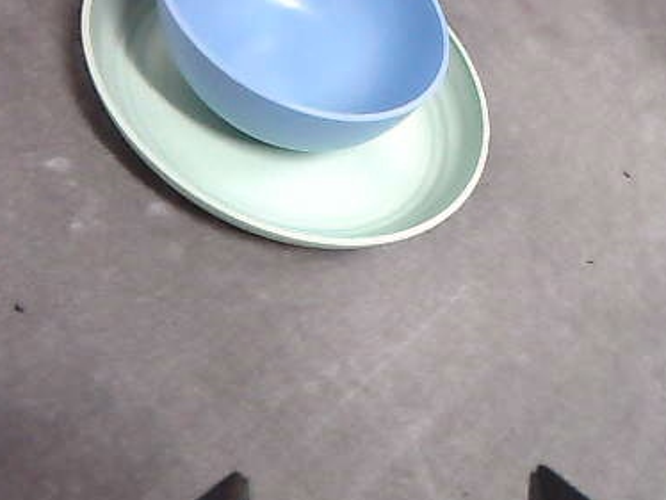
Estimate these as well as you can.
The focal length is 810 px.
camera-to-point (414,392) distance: 35 cm
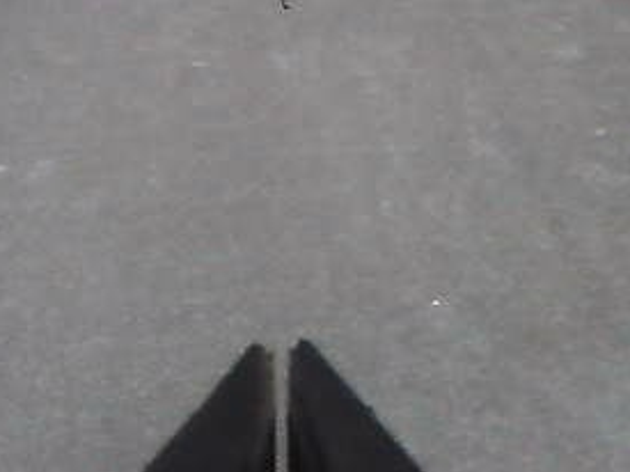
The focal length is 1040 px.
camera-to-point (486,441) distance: 27 cm
